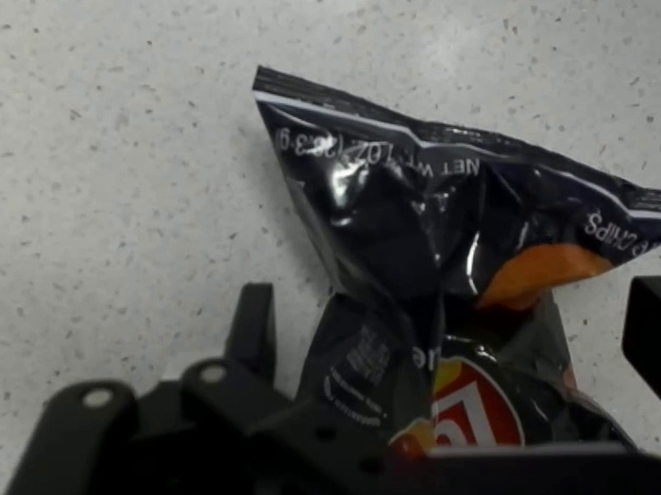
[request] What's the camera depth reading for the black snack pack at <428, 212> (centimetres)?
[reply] approximately 16.2 cm
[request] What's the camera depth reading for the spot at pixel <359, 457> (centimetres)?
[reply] approximately 8.6 cm
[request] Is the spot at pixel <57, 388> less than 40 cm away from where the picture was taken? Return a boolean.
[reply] true
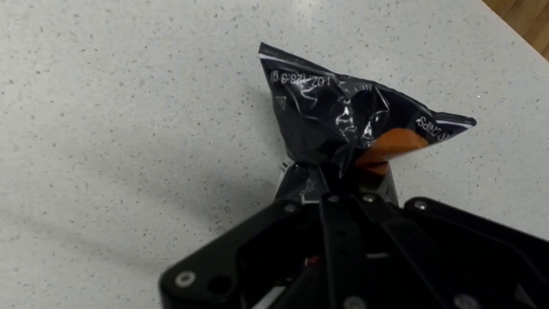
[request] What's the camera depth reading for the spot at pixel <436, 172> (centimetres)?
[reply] approximately 30.5 cm
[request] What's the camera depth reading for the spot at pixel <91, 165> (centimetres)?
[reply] approximately 25.5 cm
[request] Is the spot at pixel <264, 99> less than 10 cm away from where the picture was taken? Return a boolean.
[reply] false
